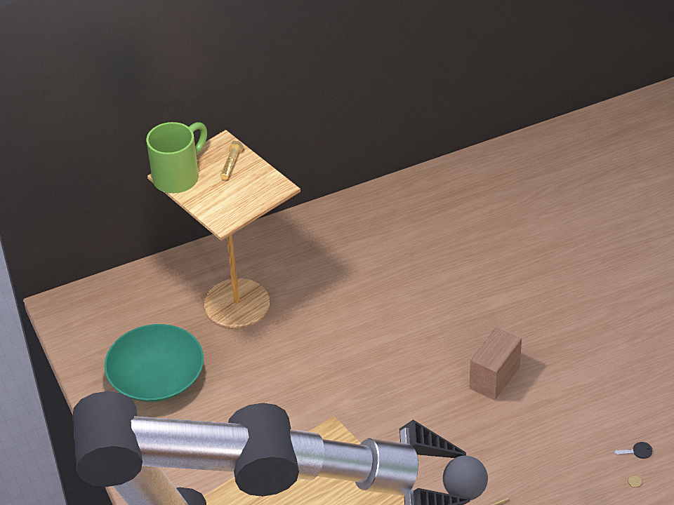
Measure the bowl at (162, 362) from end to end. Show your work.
True size ≈ 14.7 cm
Edge pixels: (104, 362), (203, 362)
Size in pixels = 203 − 104 = 99 px
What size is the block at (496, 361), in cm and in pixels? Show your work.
True size ≈ 10.0 cm
Edge pixels: (475, 390), (515, 336)
Size in pixels = √((515 − 475)² + (390 − 336)²) = 67 px
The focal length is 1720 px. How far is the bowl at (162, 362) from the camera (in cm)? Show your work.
Depth = focal length × true size ÷ size in pixels = 1720 × 14.7 ÷ 99 = 255.4 cm
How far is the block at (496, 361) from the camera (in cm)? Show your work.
Depth = focal length × true size ÷ size in pixels = 1720 × 10.0 ÷ 67 = 256.7 cm
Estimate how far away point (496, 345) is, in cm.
251.4
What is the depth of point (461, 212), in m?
2.801
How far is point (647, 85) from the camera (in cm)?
300.3
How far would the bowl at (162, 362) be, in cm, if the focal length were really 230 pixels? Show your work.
Depth = focal length × true size ÷ size in pixels = 230 × 14.7 ÷ 99 = 34.2 cm
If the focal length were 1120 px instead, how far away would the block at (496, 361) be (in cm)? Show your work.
Depth = focal length × true size ÷ size in pixels = 1120 × 10.0 ÷ 67 = 167.2 cm
